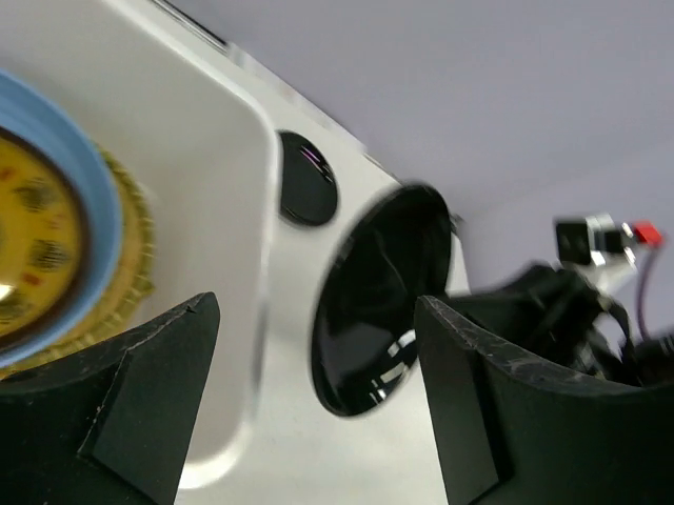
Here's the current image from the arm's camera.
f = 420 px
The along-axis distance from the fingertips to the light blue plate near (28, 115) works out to 16.6 cm.
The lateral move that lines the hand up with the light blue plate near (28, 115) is 19.9 cm to the left.
